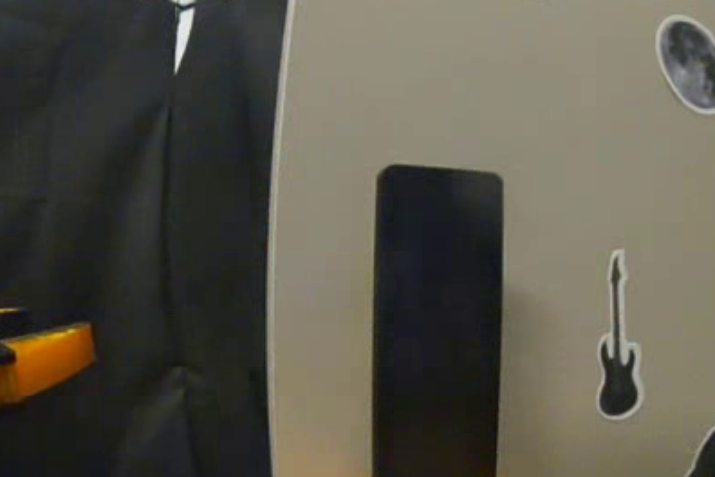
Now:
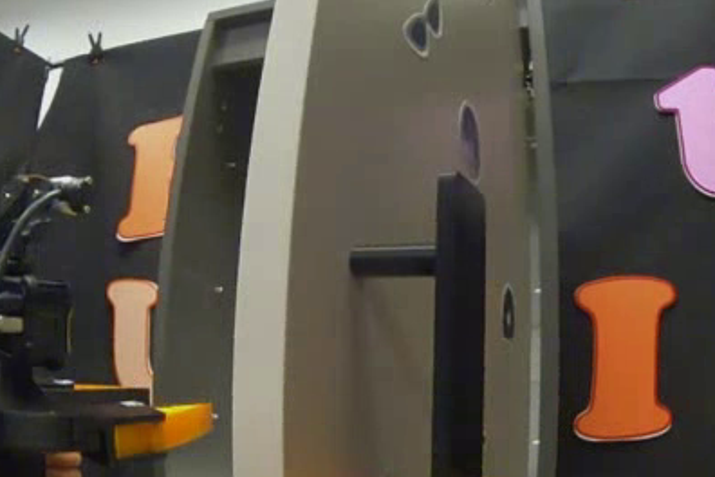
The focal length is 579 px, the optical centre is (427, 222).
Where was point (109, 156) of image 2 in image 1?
[258, 94]
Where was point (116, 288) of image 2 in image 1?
hidden
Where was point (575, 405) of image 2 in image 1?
out of view
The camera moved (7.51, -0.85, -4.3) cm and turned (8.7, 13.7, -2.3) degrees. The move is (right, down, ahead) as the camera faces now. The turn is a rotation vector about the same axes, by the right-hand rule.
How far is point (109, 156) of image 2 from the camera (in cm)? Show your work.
In image 1: (258, 94)
Lens distortion: too large to triangulate
Depth: about 88.1 cm
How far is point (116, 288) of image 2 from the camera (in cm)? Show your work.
In image 1: hidden, so can't triangulate
Depth: about 81.0 cm
